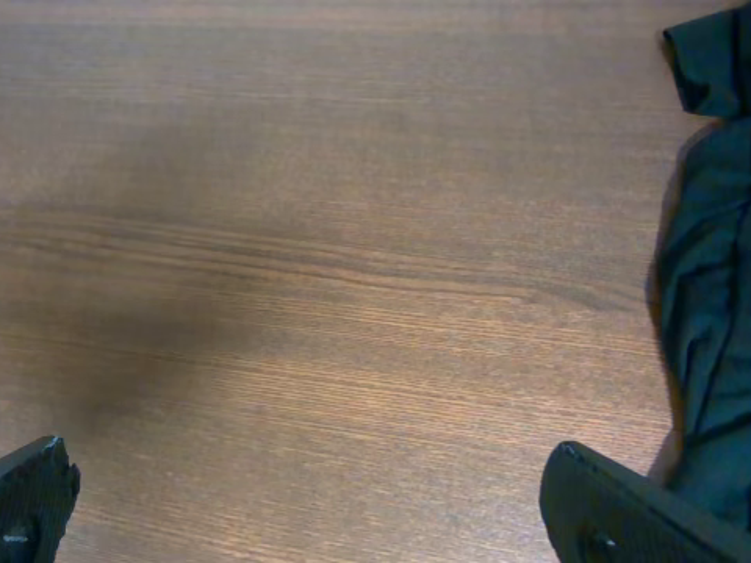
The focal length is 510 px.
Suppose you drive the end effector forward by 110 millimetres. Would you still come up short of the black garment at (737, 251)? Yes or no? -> Yes
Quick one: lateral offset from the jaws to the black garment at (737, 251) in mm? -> right by 282
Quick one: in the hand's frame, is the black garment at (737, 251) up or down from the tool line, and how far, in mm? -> down by 49
